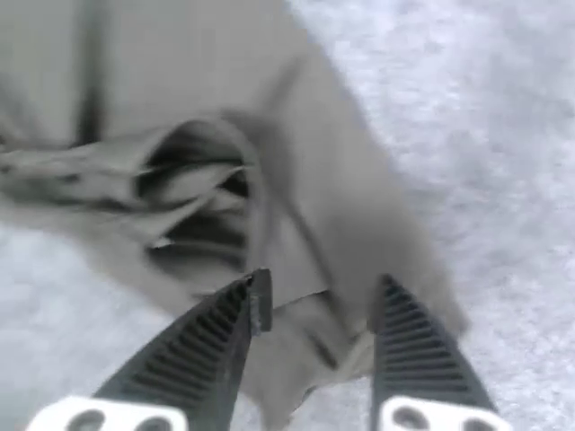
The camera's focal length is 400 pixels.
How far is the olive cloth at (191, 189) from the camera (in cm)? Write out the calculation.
True span ≈ 12.8 cm
Endpoints: (85, 245), (354, 104)
Apparent span = √((354 − 85)² + (245 − 104)²) = 304 px
Distance from the camera = focal length × true span / apparent span = 400 × 12.8 / 304 = 16.8 cm
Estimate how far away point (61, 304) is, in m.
0.182
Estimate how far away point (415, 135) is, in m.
0.174
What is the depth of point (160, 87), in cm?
15.7
